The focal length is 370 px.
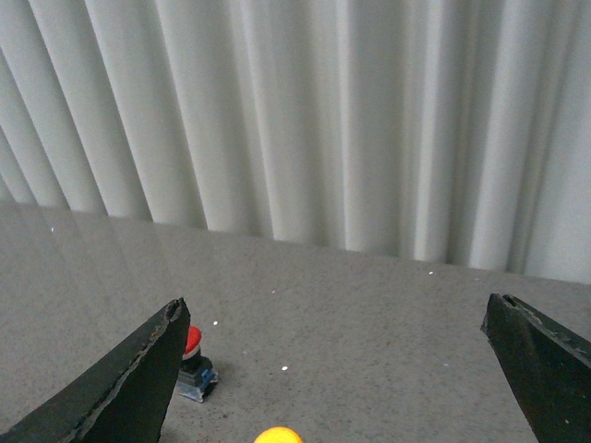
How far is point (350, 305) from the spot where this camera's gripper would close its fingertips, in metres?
0.426

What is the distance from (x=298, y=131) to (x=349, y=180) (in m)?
0.119

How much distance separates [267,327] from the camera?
0.488 m

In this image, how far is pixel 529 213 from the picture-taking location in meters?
0.516

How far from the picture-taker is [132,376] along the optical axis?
0.234 ft

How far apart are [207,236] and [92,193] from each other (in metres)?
0.359

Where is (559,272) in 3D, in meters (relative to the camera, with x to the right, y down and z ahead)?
(0.376, 0.067, 0.520)

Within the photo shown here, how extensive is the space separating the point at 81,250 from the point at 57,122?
0.299 m

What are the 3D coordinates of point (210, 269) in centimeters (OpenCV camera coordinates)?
(-14.7, 7.5, 62.9)

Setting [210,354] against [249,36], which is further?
[249,36]

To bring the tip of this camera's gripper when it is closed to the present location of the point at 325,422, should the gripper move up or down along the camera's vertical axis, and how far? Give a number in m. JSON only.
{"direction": "down", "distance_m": 0.170}

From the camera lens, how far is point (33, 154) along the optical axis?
0.889m

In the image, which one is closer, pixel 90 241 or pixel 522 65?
pixel 522 65

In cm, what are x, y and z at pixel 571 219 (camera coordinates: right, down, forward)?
(36.6, -0.9, 48.4)

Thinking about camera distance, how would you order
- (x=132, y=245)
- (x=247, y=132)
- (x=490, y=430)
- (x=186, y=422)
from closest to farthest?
1. (x=490, y=430)
2. (x=186, y=422)
3. (x=247, y=132)
4. (x=132, y=245)

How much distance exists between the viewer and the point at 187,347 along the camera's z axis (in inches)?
14.14

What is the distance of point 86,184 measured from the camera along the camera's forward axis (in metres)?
0.874

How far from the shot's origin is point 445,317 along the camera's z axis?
0.471m

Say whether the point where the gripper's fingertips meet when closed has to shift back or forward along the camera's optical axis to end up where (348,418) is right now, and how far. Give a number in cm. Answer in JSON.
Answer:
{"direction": "forward", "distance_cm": 25.8}

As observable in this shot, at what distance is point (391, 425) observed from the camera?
34.7 centimetres

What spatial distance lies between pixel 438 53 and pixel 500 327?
456 millimetres

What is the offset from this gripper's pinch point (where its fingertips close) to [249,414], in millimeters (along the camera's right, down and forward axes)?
(-55, 170, 272)

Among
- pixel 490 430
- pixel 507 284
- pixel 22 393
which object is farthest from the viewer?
pixel 507 284

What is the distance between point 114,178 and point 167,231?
180 mm

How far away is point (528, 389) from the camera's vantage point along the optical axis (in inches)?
3.31

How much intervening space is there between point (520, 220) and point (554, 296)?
112 millimetres

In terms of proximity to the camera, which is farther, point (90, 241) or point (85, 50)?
point (90, 241)
